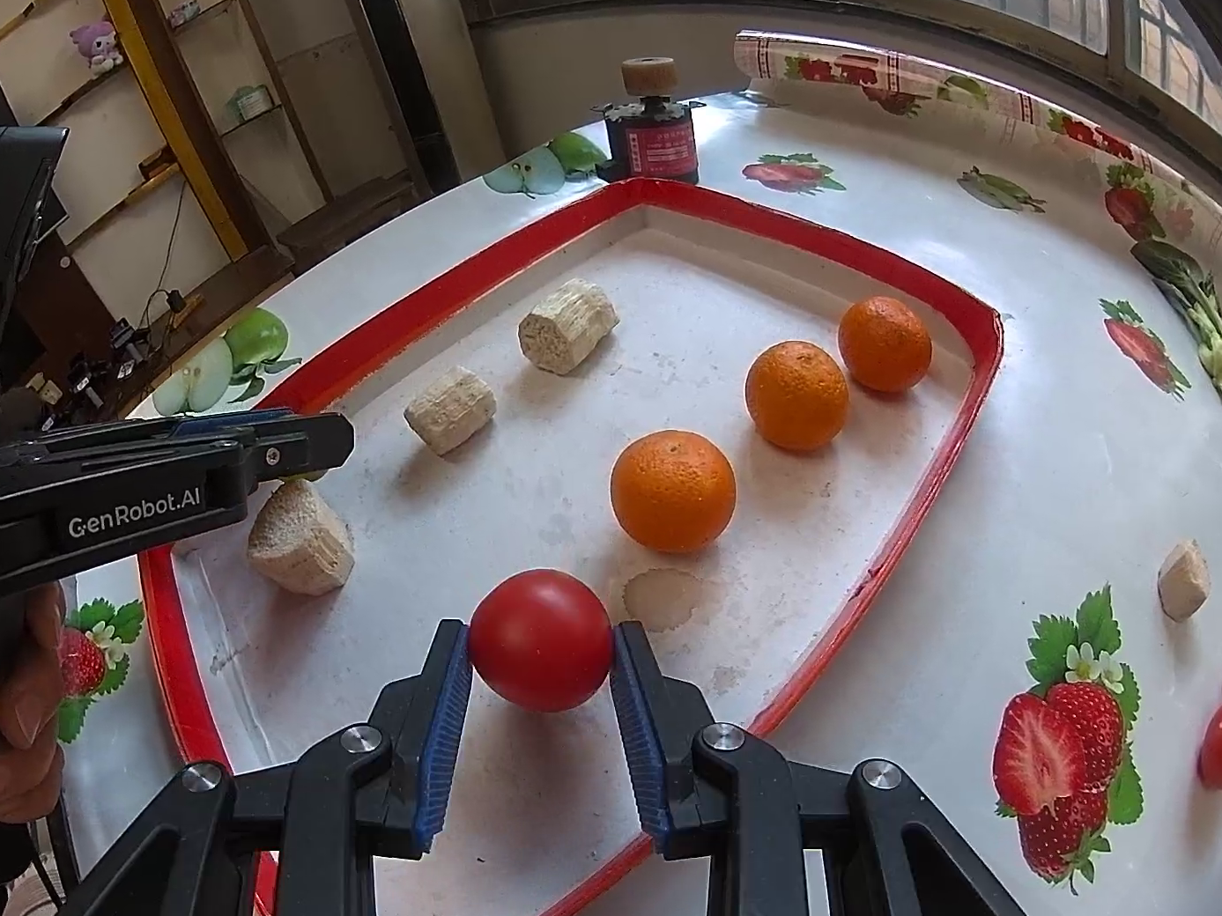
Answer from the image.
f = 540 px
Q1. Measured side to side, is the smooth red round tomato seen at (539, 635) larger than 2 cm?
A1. Yes.

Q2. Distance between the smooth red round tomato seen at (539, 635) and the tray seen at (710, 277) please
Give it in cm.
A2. 19.6

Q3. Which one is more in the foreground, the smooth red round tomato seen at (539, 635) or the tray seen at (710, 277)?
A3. smooth red round tomato

